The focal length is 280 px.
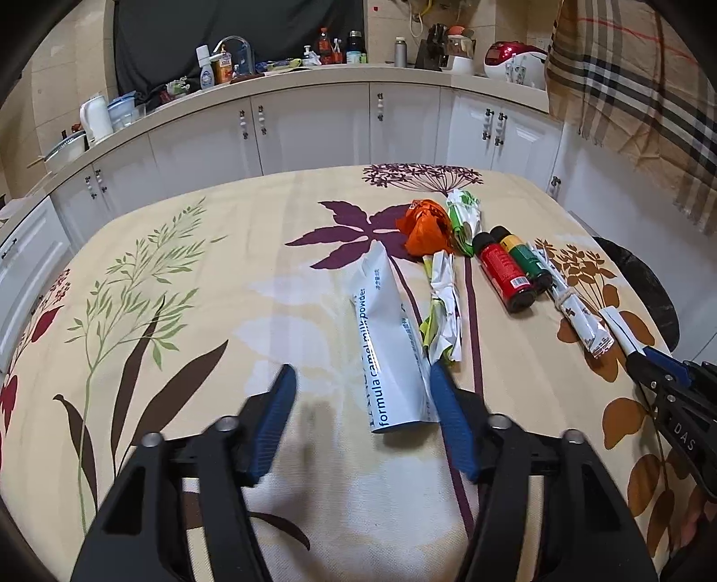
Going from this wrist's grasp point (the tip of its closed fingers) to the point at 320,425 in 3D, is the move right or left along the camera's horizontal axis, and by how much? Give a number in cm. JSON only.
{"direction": "left", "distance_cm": 2.1}

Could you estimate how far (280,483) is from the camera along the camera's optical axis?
103 millimetres

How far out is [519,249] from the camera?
0.19m

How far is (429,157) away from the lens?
1.06 metres

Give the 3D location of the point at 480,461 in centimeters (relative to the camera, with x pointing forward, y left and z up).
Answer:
(6.2, -3.3, -4.5)

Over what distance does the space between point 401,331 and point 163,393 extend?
0.486 feet

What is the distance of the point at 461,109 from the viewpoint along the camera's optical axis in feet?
2.73

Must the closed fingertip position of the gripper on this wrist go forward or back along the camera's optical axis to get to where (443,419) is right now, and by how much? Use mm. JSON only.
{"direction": "back", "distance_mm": 34}

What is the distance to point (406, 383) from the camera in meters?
0.12

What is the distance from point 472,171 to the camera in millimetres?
349

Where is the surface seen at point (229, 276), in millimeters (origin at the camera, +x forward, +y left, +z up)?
(201, 106, 19)

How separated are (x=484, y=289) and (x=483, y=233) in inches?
1.94

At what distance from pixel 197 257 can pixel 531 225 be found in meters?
0.34

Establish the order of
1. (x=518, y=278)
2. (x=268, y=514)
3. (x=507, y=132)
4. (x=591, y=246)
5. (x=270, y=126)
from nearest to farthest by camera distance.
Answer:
(x=268, y=514) < (x=518, y=278) < (x=591, y=246) < (x=507, y=132) < (x=270, y=126)

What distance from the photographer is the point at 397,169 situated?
0.34 metres

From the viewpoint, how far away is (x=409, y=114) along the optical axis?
0.90m

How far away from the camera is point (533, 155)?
1.958 ft

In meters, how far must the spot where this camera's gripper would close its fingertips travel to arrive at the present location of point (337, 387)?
0.02

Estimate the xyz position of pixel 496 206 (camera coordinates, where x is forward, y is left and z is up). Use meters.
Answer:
(0.275, -0.153, 0.108)

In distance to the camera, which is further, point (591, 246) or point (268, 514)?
point (591, 246)

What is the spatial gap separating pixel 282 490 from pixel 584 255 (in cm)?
31.9

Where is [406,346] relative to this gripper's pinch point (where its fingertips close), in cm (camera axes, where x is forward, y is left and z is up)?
(0.1, -2.2, 1.2)

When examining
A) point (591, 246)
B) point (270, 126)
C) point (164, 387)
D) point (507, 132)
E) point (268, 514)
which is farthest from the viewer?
point (270, 126)

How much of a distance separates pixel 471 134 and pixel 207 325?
1064 mm

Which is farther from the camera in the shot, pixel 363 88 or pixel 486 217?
pixel 363 88

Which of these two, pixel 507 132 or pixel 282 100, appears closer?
pixel 507 132

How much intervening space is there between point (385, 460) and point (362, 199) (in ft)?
0.82
